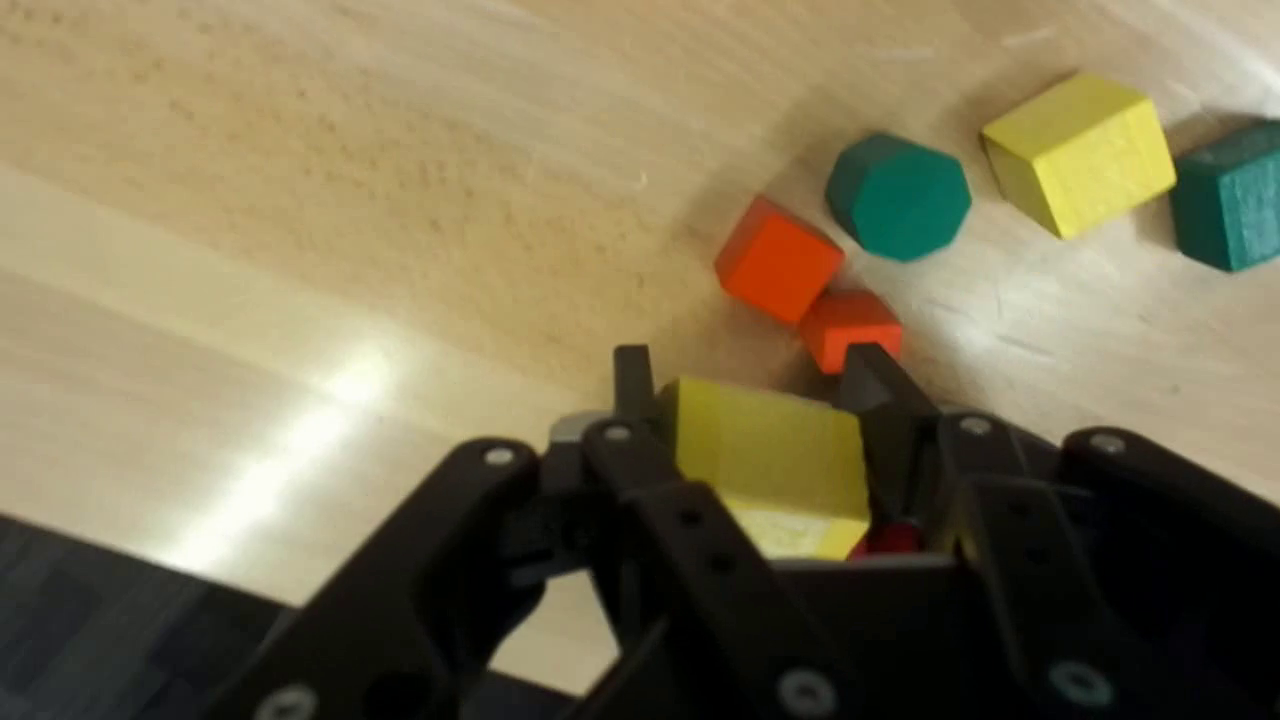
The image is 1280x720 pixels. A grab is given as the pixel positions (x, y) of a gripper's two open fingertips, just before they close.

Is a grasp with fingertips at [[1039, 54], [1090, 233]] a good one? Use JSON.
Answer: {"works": true}

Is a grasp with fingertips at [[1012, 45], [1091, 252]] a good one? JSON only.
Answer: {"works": true}

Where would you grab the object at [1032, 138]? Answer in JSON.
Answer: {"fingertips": [[960, 216], [1168, 88]]}

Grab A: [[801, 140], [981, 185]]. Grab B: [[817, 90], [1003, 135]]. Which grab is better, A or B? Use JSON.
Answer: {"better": "A", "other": "slips"}

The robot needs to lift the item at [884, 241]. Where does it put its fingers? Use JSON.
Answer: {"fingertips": [[813, 280], [947, 71]]}

